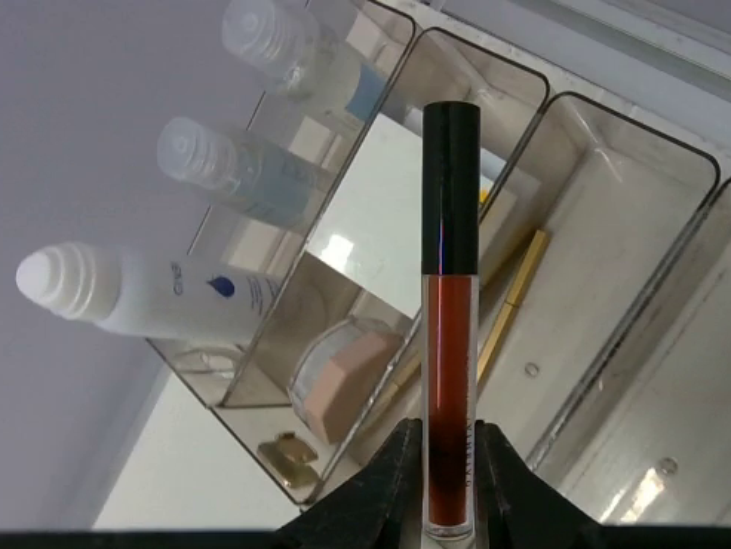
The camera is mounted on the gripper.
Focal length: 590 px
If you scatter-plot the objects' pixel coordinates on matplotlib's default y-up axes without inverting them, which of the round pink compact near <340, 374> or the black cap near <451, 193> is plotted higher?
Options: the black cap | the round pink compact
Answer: the round pink compact
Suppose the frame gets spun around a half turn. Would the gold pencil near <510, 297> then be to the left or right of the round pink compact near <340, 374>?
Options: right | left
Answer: left
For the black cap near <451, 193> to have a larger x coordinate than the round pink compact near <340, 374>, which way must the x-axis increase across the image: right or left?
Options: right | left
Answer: right
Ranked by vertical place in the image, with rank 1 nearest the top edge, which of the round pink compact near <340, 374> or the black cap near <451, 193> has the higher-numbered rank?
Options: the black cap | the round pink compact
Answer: the round pink compact
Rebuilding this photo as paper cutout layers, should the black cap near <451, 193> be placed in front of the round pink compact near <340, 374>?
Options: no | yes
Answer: yes
